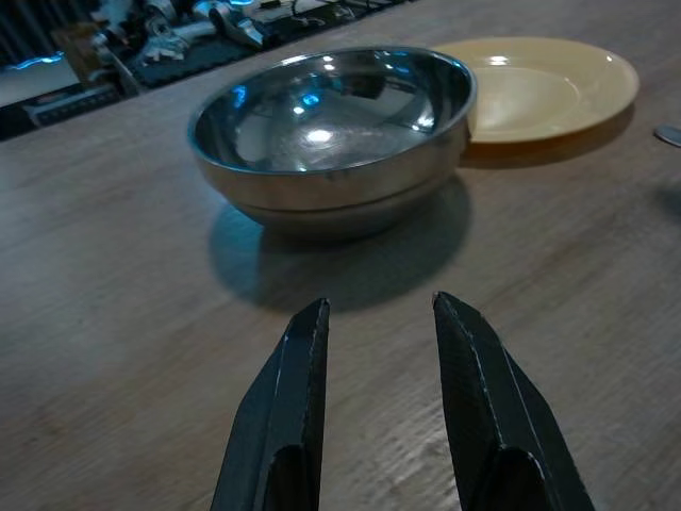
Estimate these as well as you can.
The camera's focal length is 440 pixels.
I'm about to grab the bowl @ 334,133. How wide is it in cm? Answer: 13.3 centimeters
